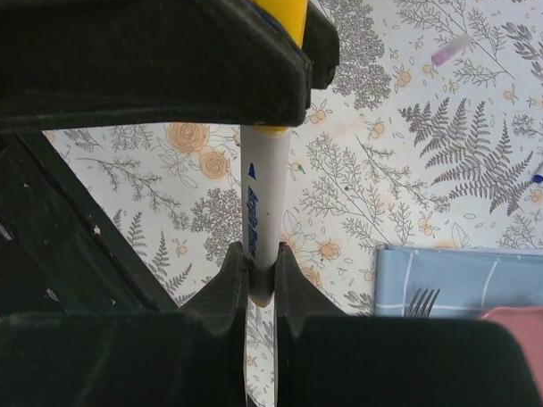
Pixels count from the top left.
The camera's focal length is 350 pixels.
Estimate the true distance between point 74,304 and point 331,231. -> I'd say 26.7 cm.
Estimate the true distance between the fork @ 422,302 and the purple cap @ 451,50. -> I'd say 25.9 cm.
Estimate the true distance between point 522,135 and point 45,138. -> I'd say 48.7 cm.
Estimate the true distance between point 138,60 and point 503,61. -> I'd say 41.5 cm.
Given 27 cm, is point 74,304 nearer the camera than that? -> nope
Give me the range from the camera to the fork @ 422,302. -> It's 35.1 cm away.
